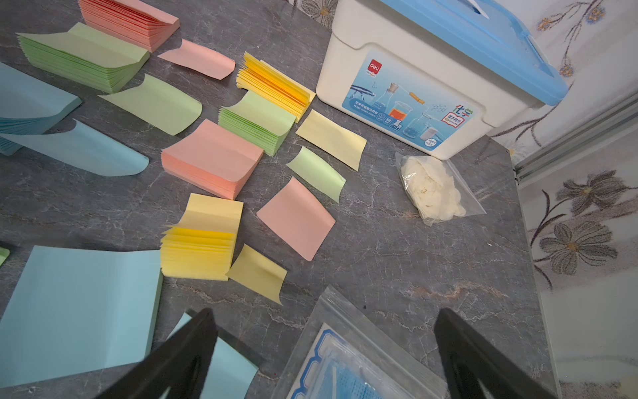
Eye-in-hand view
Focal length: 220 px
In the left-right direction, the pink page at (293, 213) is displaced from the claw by 4.0 centimetres left.
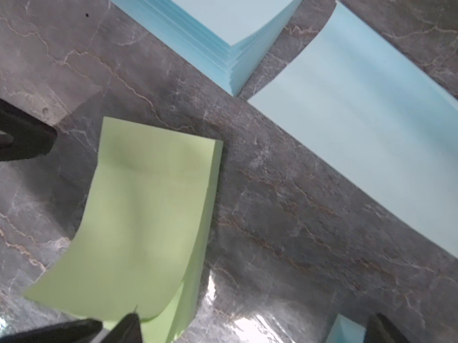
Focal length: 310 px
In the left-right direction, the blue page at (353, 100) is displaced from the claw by 4.2 centimetres right.
